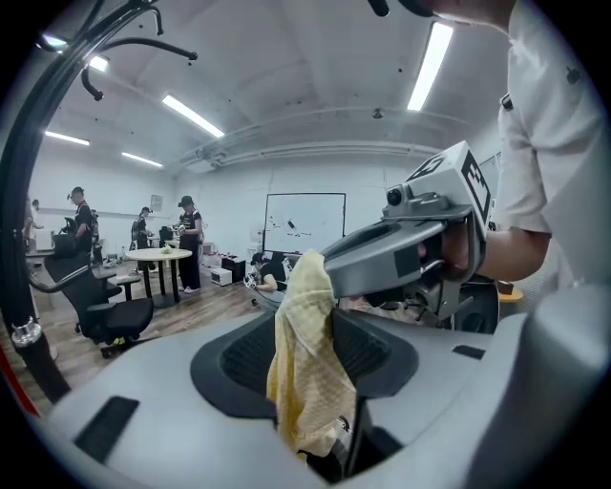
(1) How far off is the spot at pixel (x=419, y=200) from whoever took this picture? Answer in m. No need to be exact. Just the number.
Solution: 0.1
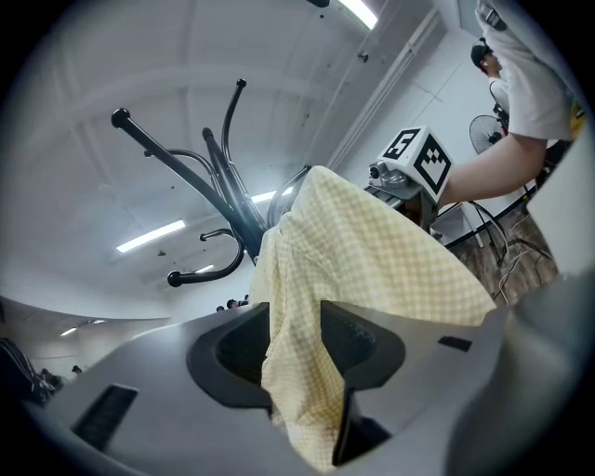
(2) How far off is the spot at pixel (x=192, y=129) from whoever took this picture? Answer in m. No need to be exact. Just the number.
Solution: 1.6
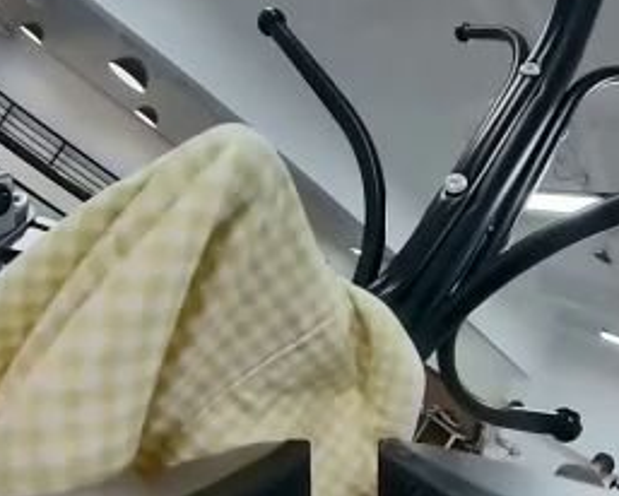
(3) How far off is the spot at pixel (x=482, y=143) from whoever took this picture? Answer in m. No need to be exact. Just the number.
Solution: 0.2
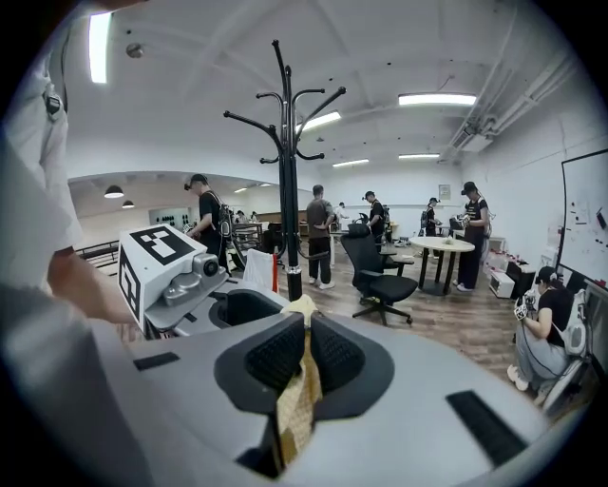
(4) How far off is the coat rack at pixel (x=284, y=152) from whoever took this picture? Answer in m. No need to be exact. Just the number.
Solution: 0.4
